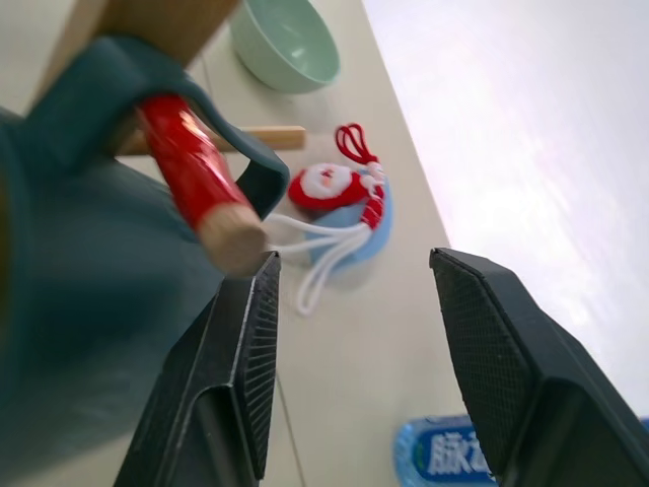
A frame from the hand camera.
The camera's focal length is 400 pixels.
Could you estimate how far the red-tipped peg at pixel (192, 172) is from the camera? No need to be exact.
3in
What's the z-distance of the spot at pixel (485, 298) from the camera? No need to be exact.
3in
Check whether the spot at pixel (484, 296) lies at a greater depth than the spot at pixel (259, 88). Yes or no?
no
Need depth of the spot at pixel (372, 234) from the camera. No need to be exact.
16in
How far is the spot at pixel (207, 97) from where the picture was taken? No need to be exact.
4in
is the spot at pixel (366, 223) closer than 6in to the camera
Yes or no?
no
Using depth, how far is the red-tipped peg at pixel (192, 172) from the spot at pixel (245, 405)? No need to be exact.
2in
